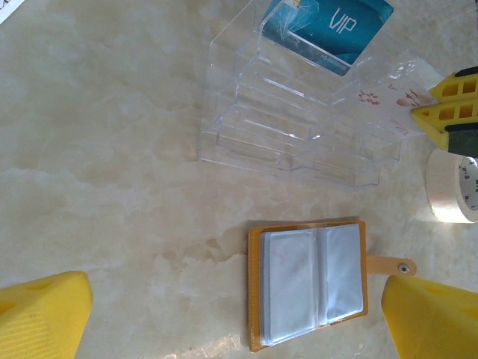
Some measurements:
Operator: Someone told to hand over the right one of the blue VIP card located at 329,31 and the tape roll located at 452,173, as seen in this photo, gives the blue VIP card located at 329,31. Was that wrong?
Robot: yes
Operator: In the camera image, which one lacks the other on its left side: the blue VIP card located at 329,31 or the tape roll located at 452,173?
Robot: the blue VIP card
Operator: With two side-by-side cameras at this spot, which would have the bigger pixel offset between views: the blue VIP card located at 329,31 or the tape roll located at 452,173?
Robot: the blue VIP card
